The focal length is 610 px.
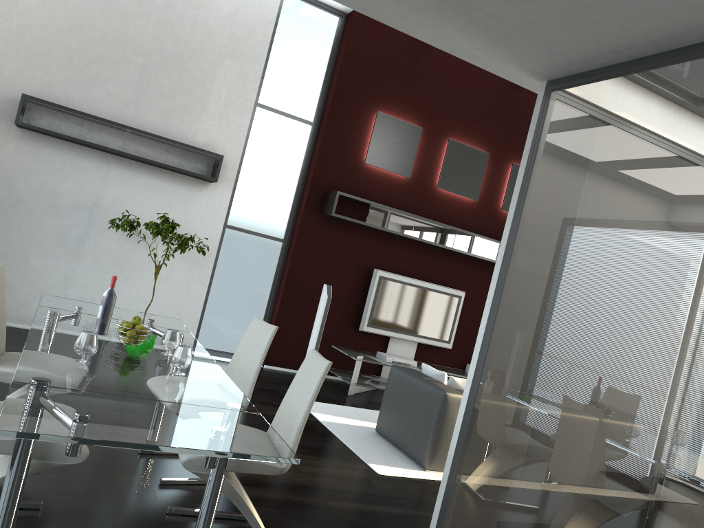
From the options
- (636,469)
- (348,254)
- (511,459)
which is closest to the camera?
(636,469)

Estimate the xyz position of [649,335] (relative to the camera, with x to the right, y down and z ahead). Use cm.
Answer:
(120, 29, 247)

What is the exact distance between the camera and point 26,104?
5.86m

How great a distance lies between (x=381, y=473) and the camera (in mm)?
4503

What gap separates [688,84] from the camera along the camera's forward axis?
8.45 ft

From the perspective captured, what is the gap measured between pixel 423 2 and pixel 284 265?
5053mm

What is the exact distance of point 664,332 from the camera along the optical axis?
2.41m

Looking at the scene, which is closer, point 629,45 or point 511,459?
point 629,45

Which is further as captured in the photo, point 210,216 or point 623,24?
point 210,216

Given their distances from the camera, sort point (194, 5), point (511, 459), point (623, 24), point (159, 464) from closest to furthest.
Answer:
point (623, 24), point (511, 459), point (159, 464), point (194, 5)

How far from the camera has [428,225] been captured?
783cm

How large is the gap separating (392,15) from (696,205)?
1670mm

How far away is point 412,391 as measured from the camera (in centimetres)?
517

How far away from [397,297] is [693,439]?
5.68 m

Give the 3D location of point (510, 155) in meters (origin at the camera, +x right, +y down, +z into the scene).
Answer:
(2.24, -1.54, 8.61)

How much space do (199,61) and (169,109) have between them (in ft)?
2.09

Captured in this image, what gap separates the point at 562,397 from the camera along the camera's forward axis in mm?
2799

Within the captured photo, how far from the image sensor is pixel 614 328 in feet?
8.61

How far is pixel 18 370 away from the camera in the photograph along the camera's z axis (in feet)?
7.55

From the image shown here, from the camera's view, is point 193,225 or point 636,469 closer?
point 636,469

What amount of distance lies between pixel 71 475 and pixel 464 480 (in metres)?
2.08

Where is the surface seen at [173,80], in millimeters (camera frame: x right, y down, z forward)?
(-1950, -2003, 6664)

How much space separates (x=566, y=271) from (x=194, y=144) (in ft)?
16.3
